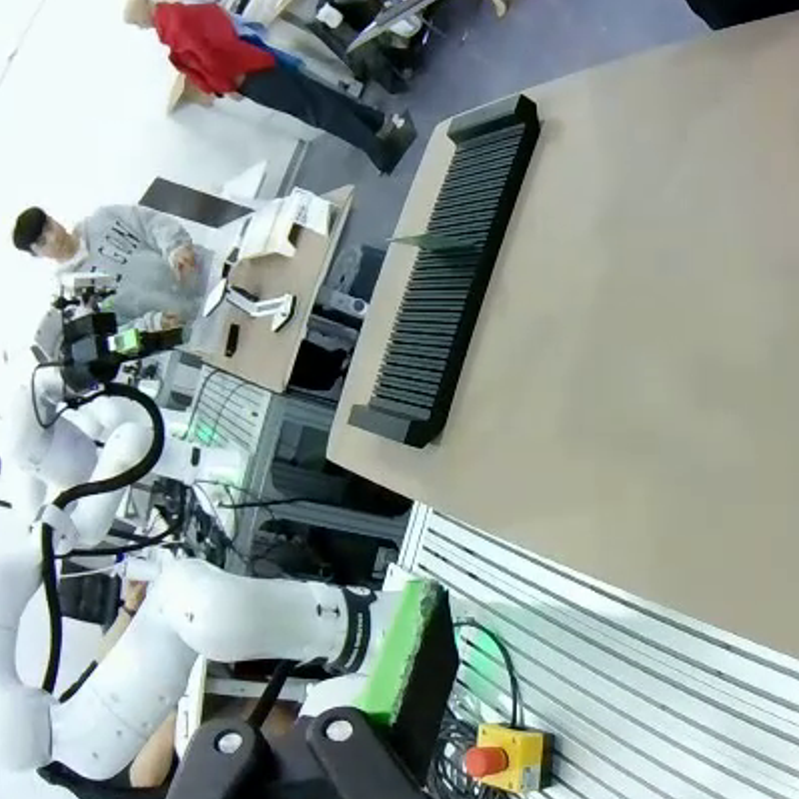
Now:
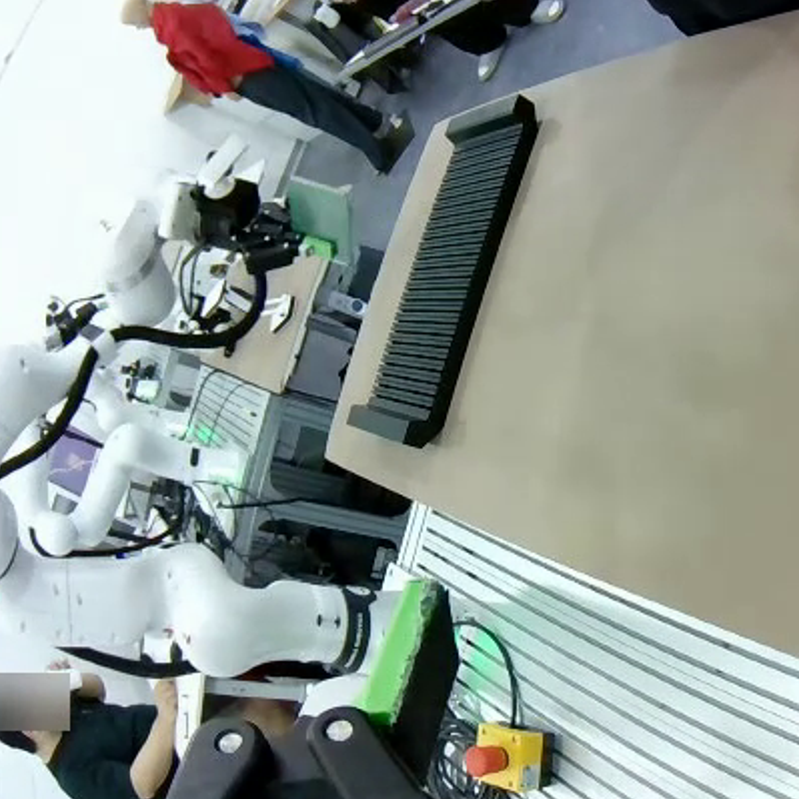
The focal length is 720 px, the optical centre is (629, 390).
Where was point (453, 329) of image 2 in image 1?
[454, 329]
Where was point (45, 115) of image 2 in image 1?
[47, 114]
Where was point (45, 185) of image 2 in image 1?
[47, 184]
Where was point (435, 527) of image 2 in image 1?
[436, 527]
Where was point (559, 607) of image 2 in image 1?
[559, 608]
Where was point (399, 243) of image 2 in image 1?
[401, 243]
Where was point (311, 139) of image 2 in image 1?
[313, 139]
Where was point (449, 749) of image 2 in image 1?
[449, 750]
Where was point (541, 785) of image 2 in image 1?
[541, 786]
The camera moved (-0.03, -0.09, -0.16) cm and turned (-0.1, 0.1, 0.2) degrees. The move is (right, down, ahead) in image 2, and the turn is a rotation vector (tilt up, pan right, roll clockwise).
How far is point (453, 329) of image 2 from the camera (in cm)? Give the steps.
Match in image 1: (454, 329)
Lens distortion: small
Without the rotation = (454, 329) rotated by (0.1, -0.1, -0.2) degrees = (452, 328)
Disparity in x = 452 − 453 = -1 px, too small to triangulate
Estimated depth ≈ 87.4 cm
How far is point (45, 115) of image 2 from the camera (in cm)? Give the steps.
Match in image 1: (47, 114)
Lens distortion: too large to triangulate
Estimated depth ≈ 322.6 cm
